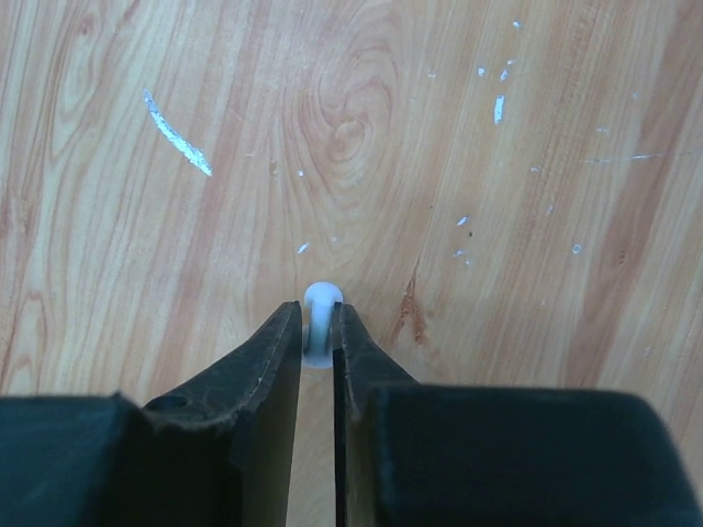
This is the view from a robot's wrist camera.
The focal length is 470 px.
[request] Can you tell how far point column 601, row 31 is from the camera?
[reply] 154 millimeters from the camera.
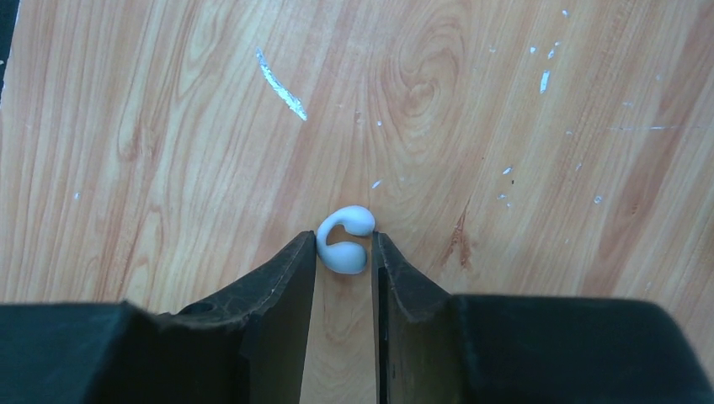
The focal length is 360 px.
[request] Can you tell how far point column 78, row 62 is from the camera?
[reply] 148 millimeters from the camera.
